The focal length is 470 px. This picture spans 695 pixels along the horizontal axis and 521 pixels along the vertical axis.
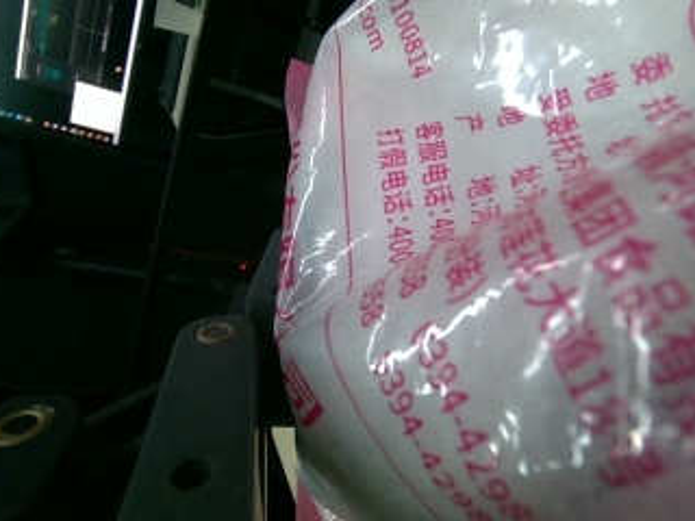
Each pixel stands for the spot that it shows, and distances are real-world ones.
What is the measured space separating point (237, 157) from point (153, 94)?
1.396 ft

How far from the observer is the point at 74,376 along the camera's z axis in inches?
60.67

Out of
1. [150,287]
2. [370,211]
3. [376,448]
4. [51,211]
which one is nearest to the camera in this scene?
[376,448]

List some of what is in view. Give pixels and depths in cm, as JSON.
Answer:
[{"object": "bag", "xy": [550, 270], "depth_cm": 5.8}]

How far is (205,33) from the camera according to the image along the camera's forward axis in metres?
1.049

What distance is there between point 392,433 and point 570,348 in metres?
0.027

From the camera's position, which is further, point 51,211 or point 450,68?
point 51,211

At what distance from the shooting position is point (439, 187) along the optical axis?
0.295ft

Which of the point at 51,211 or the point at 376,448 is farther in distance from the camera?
the point at 51,211

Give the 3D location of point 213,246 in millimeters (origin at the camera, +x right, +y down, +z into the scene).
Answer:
(-541, -57, 1920)

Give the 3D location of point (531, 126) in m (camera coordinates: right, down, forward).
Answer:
(0.035, -0.025, 0.088)

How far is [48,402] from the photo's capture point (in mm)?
67

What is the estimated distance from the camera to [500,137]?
8.9cm

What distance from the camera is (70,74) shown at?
4.587 feet

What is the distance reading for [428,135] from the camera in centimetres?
9.4

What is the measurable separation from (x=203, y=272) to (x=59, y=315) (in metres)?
0.594

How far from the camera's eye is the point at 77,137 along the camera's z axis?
1.471 m

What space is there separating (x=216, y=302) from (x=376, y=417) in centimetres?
172.3
